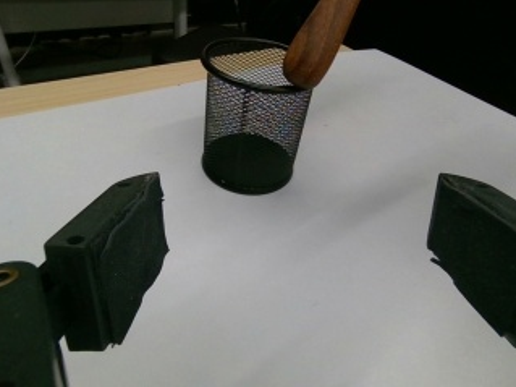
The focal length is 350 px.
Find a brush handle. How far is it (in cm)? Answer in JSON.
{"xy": [314, 47], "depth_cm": 21.8}
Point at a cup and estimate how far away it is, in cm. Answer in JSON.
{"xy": [256, 106], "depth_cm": 24.1}
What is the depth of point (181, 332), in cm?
20.1
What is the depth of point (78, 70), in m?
1.679
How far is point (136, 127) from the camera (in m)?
0.342
